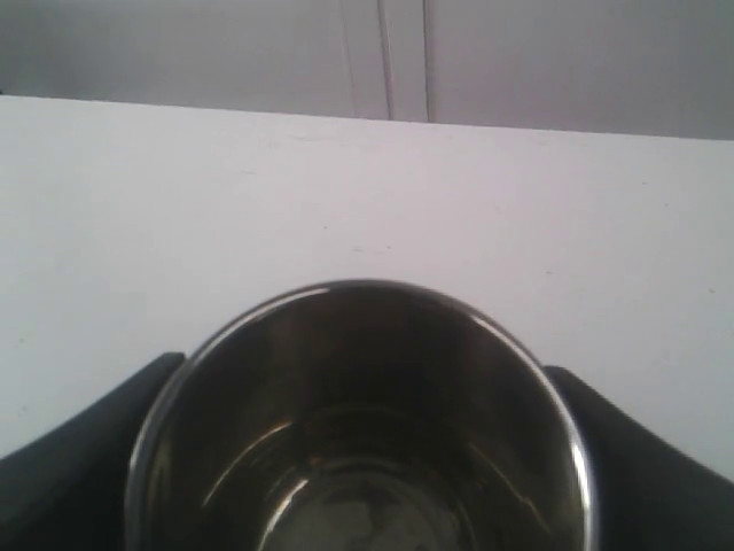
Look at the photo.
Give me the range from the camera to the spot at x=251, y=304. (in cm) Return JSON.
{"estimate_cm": 30.9}
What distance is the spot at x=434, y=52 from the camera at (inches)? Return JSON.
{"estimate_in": 31.8}
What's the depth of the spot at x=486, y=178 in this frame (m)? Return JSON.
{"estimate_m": 0.356}
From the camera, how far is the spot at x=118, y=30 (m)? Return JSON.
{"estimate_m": 0.971}
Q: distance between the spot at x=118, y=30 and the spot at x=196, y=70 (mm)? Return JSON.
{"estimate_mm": 144}
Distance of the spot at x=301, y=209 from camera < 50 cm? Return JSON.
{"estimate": true}
